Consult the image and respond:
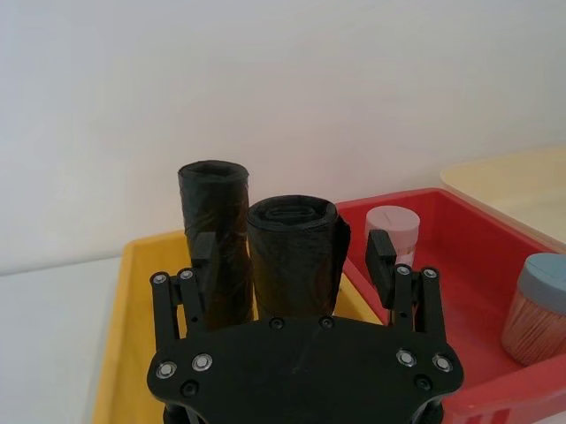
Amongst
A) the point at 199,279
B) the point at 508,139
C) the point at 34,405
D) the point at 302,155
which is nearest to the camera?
the point at 199,279

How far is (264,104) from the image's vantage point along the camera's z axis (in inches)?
16.49

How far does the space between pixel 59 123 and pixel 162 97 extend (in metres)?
0.116

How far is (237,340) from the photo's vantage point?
0.371ft

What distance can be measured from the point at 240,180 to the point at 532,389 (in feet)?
0.722

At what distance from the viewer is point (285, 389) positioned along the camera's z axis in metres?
0.097

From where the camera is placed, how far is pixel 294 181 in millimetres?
475

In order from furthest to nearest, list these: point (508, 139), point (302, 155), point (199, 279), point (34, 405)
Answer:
1. point (508, 139)
2. point (302, 155)
3. point (34, 405)
4. point (199, 279)

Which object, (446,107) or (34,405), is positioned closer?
(34,405)

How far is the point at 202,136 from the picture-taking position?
427mm

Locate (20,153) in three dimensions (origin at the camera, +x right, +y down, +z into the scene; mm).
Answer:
(-295, -67, 388)

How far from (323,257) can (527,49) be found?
21.55 inches

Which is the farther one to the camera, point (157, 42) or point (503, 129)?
point (503, 129)

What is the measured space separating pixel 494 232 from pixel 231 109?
0.326 meters

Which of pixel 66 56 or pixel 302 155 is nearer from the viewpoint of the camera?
pixel 66 56

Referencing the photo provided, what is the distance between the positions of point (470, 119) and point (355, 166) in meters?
0.210

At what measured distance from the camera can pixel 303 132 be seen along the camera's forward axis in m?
0.448

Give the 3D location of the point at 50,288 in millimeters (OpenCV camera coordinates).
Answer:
(-279, 91, 415)

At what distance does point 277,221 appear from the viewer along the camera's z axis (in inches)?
7.31

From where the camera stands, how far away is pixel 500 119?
1.842 ft

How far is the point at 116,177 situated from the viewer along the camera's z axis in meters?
0.430

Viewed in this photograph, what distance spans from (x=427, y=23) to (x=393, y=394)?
49.0 cm

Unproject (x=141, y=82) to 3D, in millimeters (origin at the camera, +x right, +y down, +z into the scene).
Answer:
(-156, -145, 383)
